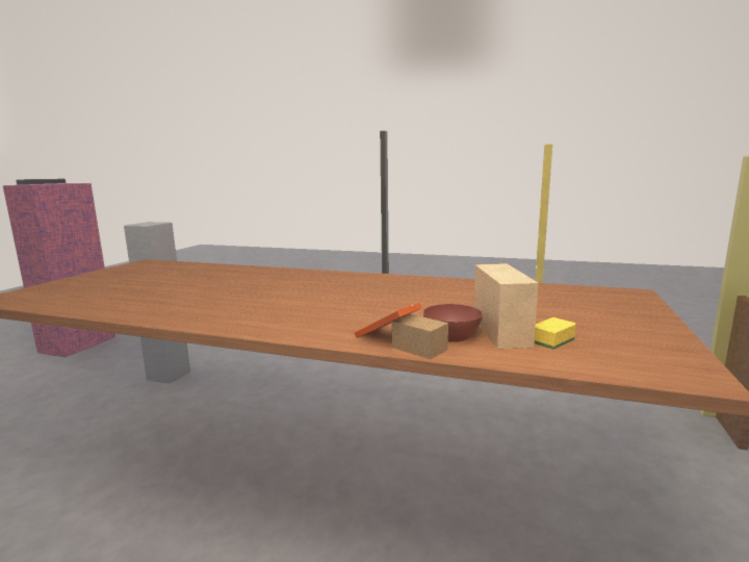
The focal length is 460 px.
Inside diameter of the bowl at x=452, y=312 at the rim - 5.1 inches
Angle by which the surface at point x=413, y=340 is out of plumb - 0 deg
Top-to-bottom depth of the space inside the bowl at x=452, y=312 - 2.1 inches
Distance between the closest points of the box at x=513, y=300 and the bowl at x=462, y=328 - 0.4 inches
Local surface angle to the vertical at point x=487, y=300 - 0 deg
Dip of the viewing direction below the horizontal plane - 14 deg
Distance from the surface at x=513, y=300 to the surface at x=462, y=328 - 4.8 inches
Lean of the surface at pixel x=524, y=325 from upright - 0 deg
